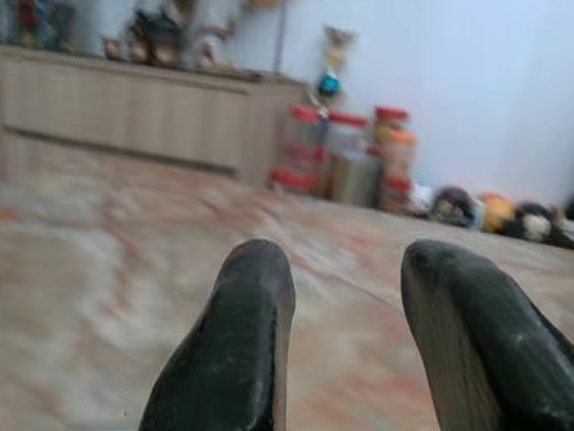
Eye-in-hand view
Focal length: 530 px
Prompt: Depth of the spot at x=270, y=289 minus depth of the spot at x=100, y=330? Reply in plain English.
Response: Looks like -30.7 cm.

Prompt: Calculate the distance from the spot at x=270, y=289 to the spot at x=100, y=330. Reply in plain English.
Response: That's roughly 34.3 cm.

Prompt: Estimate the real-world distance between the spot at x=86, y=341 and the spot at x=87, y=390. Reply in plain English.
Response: It comes to 5.9 cm.

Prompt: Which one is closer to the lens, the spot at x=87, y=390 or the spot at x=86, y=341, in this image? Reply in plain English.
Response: I'd say the spot at x=87, y=390.

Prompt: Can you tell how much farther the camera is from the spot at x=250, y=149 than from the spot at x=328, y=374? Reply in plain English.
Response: Estimated 66.8 cm.

